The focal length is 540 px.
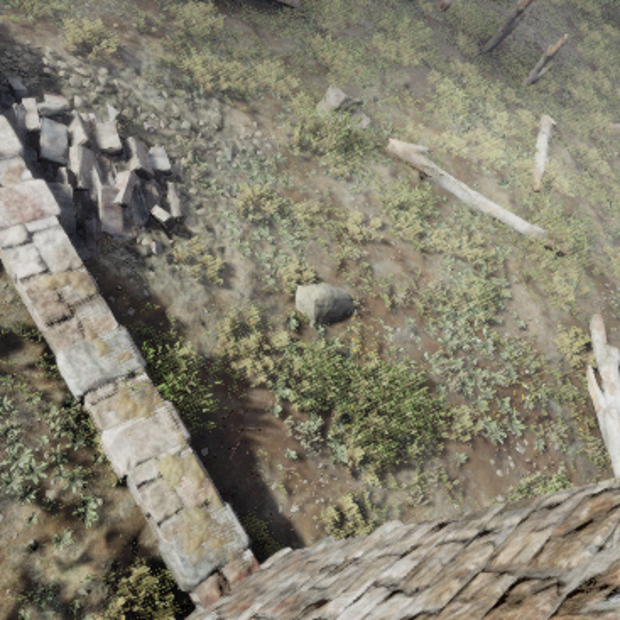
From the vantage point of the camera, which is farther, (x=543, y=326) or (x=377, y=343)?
(x=543, y=326)

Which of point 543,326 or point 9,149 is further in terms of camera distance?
point 543,326

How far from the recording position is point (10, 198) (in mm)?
7231

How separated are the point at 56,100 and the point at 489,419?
9091 millimetres

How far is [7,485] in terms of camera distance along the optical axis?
628 centimetres

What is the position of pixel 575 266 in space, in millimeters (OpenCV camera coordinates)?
(6222, -1028, 12352)

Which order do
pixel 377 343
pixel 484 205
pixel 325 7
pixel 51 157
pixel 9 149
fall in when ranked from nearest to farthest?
pixel 9 149 < pixel 51 157 < pixel 377 343 < pixel 484 205 < pixel 325 7

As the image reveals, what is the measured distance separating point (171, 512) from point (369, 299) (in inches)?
211

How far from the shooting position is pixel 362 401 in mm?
8565

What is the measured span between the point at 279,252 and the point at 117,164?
3077 millimetres

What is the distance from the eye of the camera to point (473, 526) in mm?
3042

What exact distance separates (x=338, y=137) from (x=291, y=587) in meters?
9.46

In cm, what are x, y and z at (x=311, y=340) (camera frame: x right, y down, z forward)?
(4, 52, 926)

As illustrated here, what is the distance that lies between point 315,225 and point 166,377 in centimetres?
488

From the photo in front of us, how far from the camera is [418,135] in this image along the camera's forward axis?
1333cm

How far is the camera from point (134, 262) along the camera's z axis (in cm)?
847

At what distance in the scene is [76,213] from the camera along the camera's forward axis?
8213 mm

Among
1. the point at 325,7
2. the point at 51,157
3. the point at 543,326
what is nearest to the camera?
the point at 51,157

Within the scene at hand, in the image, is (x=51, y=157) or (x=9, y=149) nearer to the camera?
(x=9, y=149)

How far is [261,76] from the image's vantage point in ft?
40.1

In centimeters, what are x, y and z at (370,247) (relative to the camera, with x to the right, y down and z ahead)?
(125, -127, 1094)

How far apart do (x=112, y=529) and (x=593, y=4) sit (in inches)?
1084

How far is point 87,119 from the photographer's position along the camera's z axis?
9.11 meters
